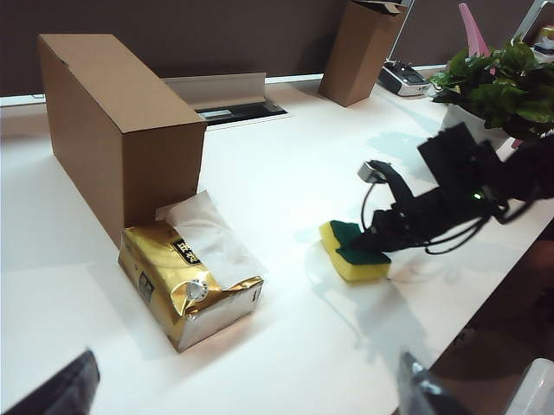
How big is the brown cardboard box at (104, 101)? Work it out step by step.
Real size: about 25.2 cm
Edges: (59, 34), (172, 201)
Size in pixels = sqrt((172 - 59)^2 + (201 - 34)^2) = 202 px
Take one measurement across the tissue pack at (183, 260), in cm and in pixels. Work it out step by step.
Real size: about 14.1 cm
Edges: (157, 221), (227, 326)
Size in pixels = sqrt((227 - 157)^2 + (326 - 221)^2) = 126 px
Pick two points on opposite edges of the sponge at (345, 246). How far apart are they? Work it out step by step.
Real size: about 10.5 cm
Edges: (325, 224), (375, 278)
Size in pixels = sqrt((375 - 325)^2 + (278 - 224)^2) = 74 px
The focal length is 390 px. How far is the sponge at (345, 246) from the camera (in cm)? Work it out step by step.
Depth = focal length * real size / size in pixels = 390 * 10.5 / 74 = 55.3 cm
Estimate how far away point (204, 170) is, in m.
0.653
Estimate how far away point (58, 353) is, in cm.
36.5
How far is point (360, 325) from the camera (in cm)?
48.9
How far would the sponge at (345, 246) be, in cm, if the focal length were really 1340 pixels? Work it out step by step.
Depth = focal length * real size / size in pixels = 1340 * 10.5 / 74 = 190.1 cm
